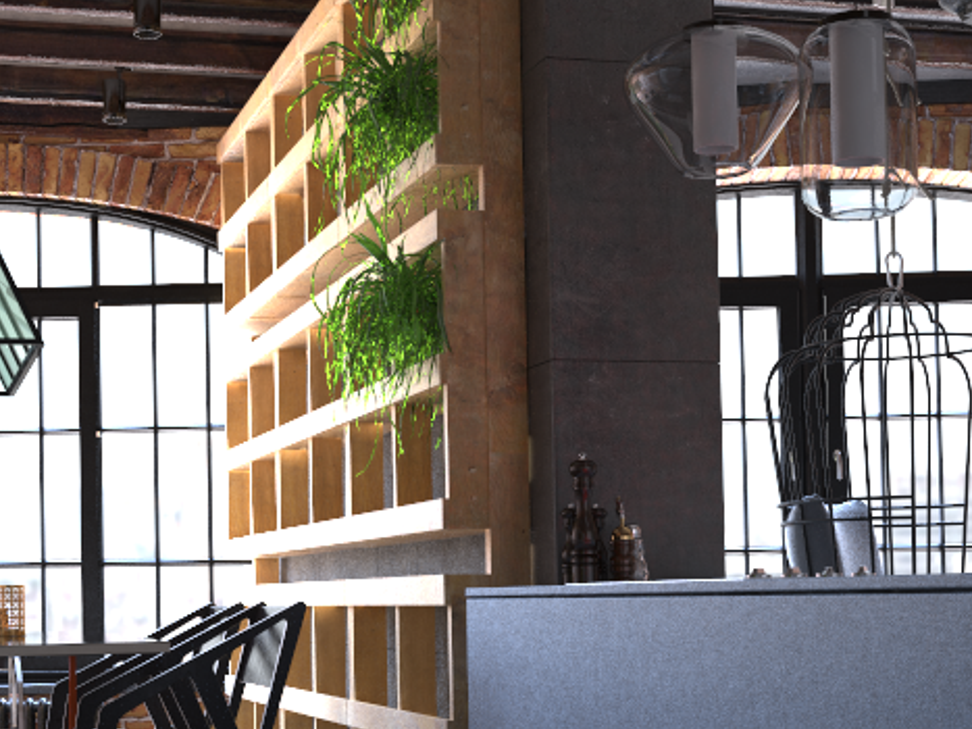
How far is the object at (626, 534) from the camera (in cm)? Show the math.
Opposite edges: (619, 497), (619, 580)
Physical size ≈ 17.9 cm
Apparent size = 580 - 497 = 83 px
Focal length ≈ 1850 px
Distance = focal length × physical size / apparent size = 1850 × 17.9 / 83 = 399.0 cm
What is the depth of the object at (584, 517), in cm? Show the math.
Opposite edges: (584, 452), (586, 582)
Physical size ≈ 27.8 cm
Apparent size = √((586 - 584)² + (582 - 452)²) = 130 px
Distance = focal length × physical size / apparent size = 1850 × 27.8 / 130 = 395.6 cm
